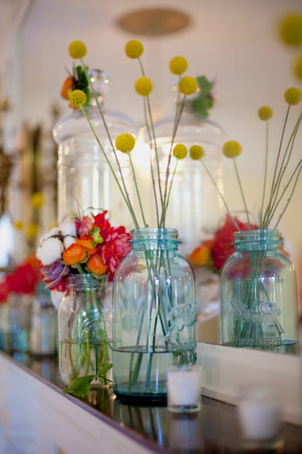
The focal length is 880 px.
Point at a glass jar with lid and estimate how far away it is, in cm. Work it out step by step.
Position in the image: (90, 159)
Edges: (92, 206), (93, 69)
Size in pixels = √((93 - 92)² + (206 - 69)²) = 137 px
Physical size ≈ 23.0 cm
Distance = focal length · physical size / size in pixels = 880 · 23.0 / 137 = 147.7 cm
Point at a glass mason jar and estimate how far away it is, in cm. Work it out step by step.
Position in the image: (152, 315)
Edges: (142, 399), (161, 229)
Size in pixels = √((161 - 142)² + (399 - 229)²) = 171 px
Physical size ≈ 22.0 cm
Distance = focal length · physical size / size in pixels = 880 · 22.0 / 171 = 113.2 cm
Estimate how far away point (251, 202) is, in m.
1.301
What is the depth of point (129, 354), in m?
1.126
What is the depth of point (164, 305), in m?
1.125
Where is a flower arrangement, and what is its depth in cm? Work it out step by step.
Position in the image: (91, 264)
Edges: (82, 216), (86, 393)
Size in pixels = √((86 - 82)² + (393 - 216)²) = 177 px
Physical size ≈ 24.8 cm
Distance = focal length · physical size / size in pixels = 880 · 24.8 / 177 = 123.3 cm
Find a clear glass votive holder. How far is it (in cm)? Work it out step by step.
Position in the image: (260, 415)
Edges: (255, 385), (264, 444)
Size in pixels = √((264 - 255)² + (444 - 385)²) = 60 px
Physical size ≈ 6.5 cm
Distance = focal length · physical size / size in pixels = 880 · 6.5 / 60 = 95.3 cm
